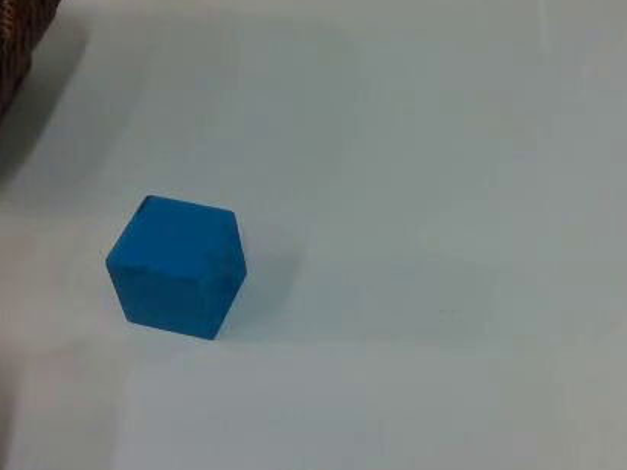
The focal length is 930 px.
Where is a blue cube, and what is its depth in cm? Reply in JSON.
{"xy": [177, 266], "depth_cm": 44.9}
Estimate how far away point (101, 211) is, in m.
0.54
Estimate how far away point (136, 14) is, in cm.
67.2
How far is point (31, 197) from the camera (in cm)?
55.3
